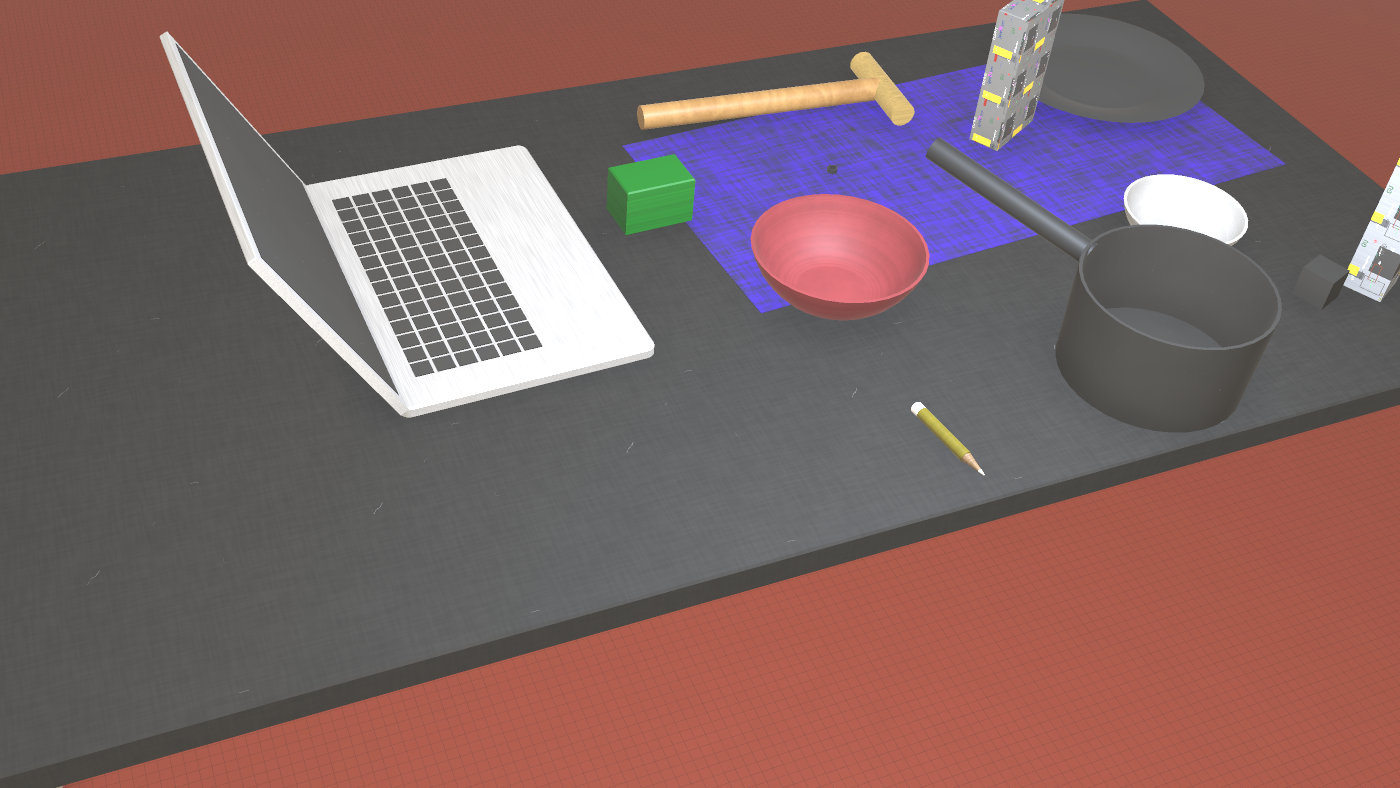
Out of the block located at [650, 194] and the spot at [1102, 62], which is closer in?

the block located at [650, 194]

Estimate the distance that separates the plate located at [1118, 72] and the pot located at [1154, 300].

approximately 44 cm

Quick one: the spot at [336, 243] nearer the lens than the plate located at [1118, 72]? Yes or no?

yes

